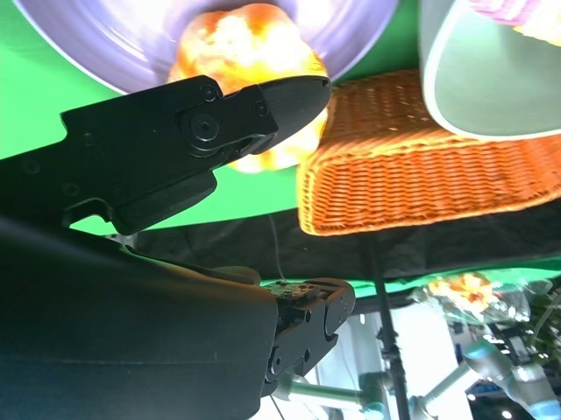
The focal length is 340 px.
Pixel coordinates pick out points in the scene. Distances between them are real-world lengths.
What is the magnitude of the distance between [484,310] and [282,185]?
0.709m

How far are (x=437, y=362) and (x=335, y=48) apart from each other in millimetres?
1950

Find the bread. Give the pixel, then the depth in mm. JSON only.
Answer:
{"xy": [246, 45], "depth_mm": 192}

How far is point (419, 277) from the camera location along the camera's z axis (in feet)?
2.975

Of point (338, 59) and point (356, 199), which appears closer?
point (338, 59)

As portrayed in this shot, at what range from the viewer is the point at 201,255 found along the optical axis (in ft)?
2.728

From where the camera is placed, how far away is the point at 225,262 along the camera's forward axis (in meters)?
0.828

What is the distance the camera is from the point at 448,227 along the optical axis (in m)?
0.866

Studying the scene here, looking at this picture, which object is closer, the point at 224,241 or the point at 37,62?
the point at 37,62

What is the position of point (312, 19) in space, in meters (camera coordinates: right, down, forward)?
(0.017, -0.122, 0.216)

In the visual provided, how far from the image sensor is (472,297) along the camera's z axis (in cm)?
84.4

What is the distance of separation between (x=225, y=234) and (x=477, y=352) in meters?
1.134

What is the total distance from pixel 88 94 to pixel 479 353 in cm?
152.8

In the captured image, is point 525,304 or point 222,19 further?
point 525,304

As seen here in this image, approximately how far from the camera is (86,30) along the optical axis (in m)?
0.203

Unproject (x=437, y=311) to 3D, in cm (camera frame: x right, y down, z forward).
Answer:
(43.5, 29.3, 97.0)

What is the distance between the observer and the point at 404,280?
2.951ft

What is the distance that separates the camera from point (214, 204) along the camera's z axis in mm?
458
